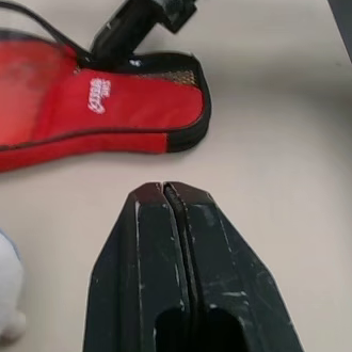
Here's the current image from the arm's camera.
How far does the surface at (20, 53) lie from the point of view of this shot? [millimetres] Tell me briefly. 352 mm.
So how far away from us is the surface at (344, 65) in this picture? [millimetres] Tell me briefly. 391 mm or so.
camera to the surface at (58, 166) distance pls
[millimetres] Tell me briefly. I'd estimate 285 mm.
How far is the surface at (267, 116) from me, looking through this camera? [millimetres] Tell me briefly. Estimated at 339 mm.
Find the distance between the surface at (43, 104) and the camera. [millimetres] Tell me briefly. The camera is 311 mm from the surface at (43, 104).
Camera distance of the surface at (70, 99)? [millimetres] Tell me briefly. The depth is 305 mm.
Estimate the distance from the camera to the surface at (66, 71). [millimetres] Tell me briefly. That's 338 mm.
